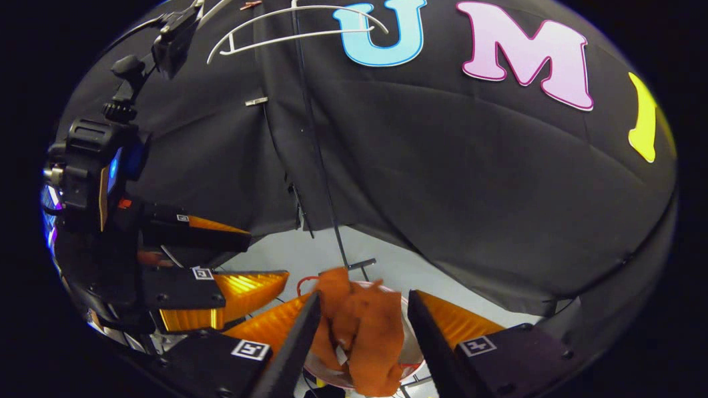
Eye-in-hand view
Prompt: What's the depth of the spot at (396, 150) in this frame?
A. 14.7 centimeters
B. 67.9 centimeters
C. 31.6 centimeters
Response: B.

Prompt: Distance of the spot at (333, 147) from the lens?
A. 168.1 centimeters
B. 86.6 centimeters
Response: B.

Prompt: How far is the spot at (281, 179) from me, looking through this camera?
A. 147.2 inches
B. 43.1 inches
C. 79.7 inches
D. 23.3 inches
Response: B.

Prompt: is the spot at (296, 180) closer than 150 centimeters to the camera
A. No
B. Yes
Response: B.

